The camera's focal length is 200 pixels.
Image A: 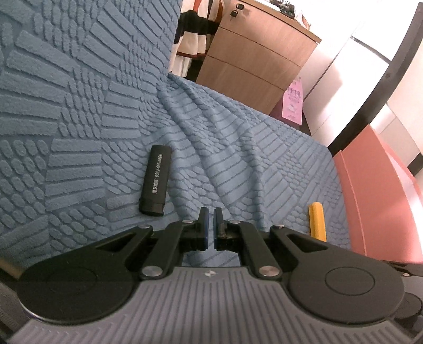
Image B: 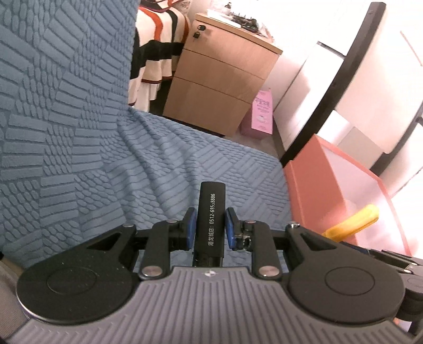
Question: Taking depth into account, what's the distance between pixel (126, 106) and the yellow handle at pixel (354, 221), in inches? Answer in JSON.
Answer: {"value_in": 16.8}

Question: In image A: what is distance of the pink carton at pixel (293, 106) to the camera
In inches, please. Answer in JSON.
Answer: {"value_in": 43.2}

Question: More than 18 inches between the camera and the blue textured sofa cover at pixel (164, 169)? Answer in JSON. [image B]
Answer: {"value": false}

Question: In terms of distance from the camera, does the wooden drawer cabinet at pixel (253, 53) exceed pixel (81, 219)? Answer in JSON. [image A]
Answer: {"value": true}

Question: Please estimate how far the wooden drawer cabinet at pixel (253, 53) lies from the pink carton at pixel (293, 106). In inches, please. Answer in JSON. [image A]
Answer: {"value_in": 19.4}

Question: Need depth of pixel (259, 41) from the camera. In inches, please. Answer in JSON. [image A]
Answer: {"value_in": 27.4}

